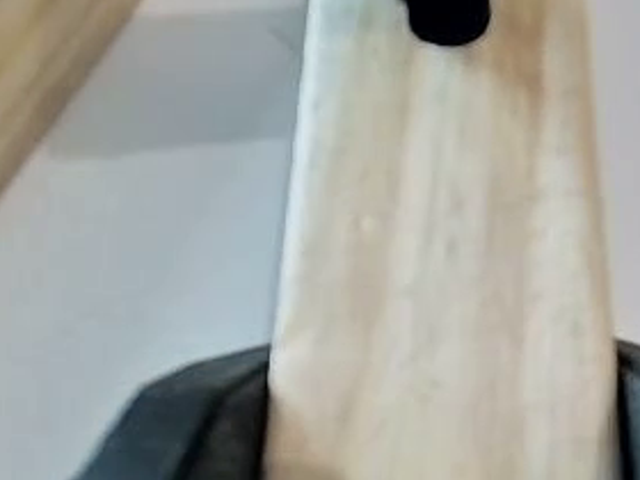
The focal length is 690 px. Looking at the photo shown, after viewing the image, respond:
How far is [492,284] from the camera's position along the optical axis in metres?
0.087

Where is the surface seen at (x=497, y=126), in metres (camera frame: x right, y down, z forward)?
(0.025, -0.016, 0.098)

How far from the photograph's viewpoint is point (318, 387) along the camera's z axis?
8.5 centimetres

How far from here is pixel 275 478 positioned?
79 mm

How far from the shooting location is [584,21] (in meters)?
0.104

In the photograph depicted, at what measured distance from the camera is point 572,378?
79 millimetres

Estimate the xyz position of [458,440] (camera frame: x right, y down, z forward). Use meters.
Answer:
(0.016, 0.023, 0.078)

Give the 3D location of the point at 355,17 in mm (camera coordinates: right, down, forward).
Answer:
(6, -32, 108)

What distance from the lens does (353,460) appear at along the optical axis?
7.9 cm

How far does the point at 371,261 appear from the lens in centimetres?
9.1

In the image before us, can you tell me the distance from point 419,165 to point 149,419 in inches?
1.91

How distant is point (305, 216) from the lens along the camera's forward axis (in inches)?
3.79

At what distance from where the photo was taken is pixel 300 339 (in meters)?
0.088
